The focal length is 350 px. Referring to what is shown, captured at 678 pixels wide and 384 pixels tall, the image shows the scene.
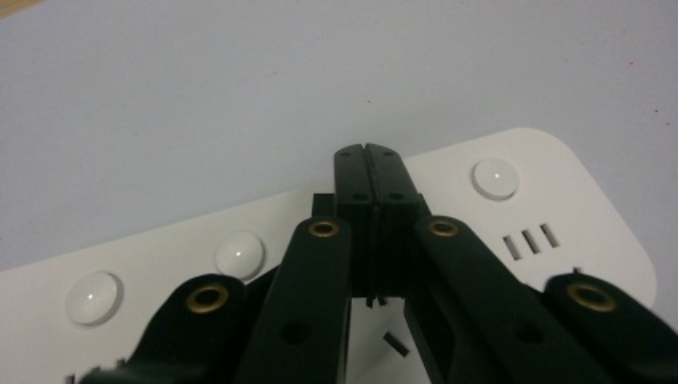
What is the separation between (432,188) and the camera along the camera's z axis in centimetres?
11.3

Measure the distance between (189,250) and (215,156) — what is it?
64 millimetres

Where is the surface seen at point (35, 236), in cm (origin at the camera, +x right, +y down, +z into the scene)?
(-12.4, 1.8, 14.1)

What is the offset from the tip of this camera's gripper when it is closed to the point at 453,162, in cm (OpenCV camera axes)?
(3.4, -0.5, 0.9)

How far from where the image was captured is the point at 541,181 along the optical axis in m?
0.113

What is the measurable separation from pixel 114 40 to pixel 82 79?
30 millimetres

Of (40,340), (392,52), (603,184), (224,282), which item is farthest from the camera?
(392,52)

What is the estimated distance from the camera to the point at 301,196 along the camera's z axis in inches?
4.39

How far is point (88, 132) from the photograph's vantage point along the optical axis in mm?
164

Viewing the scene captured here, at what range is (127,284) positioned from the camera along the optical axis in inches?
3.95

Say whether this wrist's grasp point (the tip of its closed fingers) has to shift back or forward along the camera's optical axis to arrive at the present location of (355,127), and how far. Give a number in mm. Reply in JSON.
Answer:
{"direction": "forward", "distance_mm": 56}

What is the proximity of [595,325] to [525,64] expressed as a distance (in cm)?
16.4

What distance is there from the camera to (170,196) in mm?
148

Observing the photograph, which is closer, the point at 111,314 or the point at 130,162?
the point at 111,314

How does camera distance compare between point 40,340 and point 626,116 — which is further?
point 626,116

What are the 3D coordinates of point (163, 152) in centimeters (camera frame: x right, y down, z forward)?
(-8.0, -1.8, 15.8)

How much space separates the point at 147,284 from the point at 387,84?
13.7 centimetres

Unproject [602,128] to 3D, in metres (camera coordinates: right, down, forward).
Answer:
(0.123, -0.030, 0.161)

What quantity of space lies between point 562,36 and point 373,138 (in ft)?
0.415

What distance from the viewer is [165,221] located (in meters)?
0.143

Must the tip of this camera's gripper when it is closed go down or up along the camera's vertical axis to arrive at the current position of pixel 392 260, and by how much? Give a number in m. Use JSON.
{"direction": "down", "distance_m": 0.021}

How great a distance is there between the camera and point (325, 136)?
0.529 ft

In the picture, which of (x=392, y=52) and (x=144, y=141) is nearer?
(x=144, y=141)

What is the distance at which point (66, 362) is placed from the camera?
3.61 inches

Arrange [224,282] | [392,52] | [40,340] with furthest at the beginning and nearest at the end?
[392,52] → [40,340] → [224,282]

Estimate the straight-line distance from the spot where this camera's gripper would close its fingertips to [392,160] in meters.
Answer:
0.014

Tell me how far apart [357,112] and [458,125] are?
4.8cm
